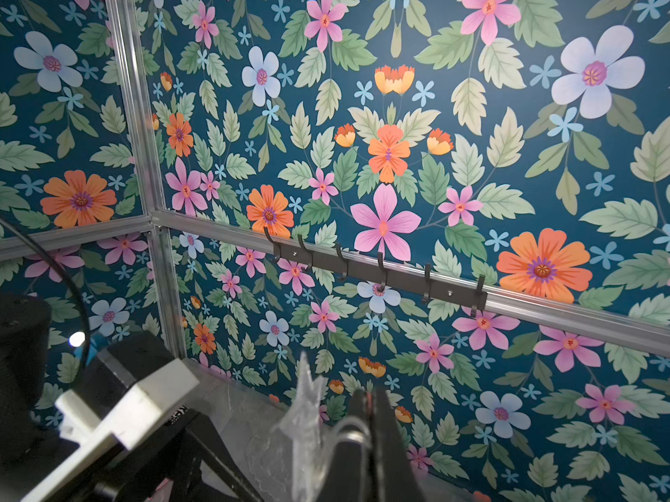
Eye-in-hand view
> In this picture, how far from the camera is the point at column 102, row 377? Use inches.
approx. 5.7 in
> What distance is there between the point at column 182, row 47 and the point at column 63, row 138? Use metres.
approx. 0.286 m
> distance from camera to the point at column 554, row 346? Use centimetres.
approx. 39.1 cm
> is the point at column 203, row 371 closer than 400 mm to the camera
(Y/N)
N
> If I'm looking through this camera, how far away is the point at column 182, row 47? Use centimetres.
approx. 58.7 cm
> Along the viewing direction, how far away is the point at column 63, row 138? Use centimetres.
approx. 60.2 cm
